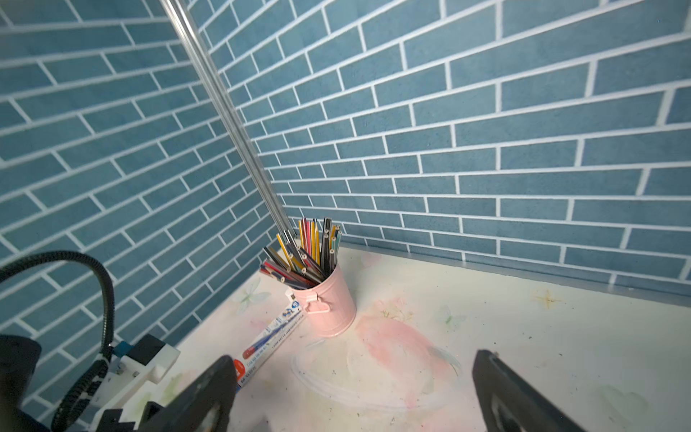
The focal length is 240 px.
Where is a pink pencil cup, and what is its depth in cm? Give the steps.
Position in the image: (327, 302)
Edges: (307, 315), (349, 293)
Apparent size = √((349 − 307)² + (315 − 293)²) = 47 px
Real size ≈ 8.4 cm
Distance = focal length × real size / apparent size = 240 × 8.4 / 47 = 42.9 cm
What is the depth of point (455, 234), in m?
0.493
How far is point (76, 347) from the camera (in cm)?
47.7
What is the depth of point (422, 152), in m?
0.440
